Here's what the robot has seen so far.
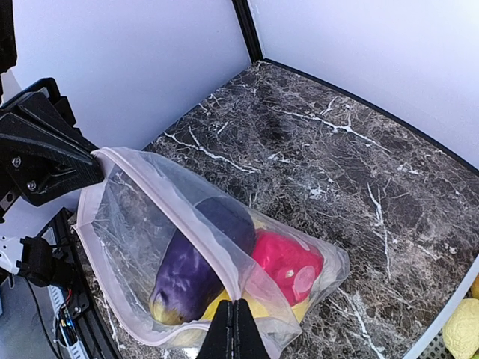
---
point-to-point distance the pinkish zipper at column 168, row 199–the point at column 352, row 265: 33.9 cm
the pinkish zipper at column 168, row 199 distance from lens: 10.9 cm
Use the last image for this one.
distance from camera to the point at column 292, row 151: 48.7 cm
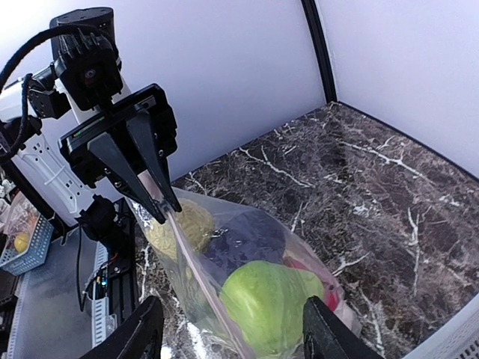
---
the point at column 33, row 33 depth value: 43.6 cm
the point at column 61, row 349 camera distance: 39.1 cm
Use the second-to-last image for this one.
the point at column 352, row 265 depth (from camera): 34.5 cm
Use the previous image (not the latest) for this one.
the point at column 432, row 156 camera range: 38.7 cm
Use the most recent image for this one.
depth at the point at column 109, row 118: 18.5 cm
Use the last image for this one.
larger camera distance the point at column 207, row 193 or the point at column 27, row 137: the point at column 207, row 193
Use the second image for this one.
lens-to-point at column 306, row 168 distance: 57.3 cm
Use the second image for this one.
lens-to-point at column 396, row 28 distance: 41.2 cm
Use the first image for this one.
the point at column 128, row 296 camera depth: 17.9 cm
